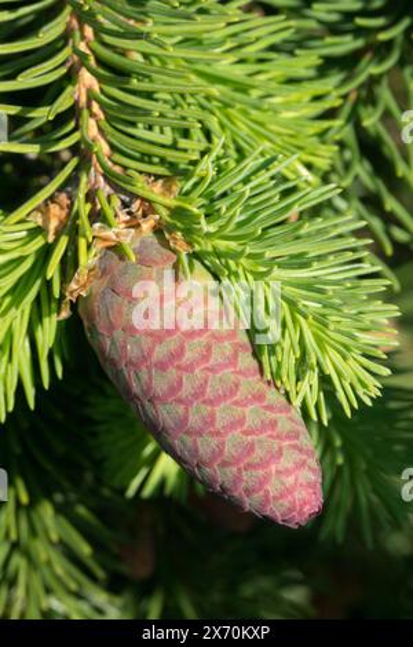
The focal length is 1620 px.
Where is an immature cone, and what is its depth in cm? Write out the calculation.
Location: (201, 394)
Edge pixels: (99, 262), (309, 518)
Apparent size = √((309 − 99)² + (518 − 262)²) = 331 px
Actual size ≈ 6.2 cm
Depth = focal length × actual size ÷ apparent size = 1620 × 6.2 ÷ 331 = 30.3 cm
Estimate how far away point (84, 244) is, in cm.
30.6
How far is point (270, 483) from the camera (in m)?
0.302
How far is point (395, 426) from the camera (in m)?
0.391
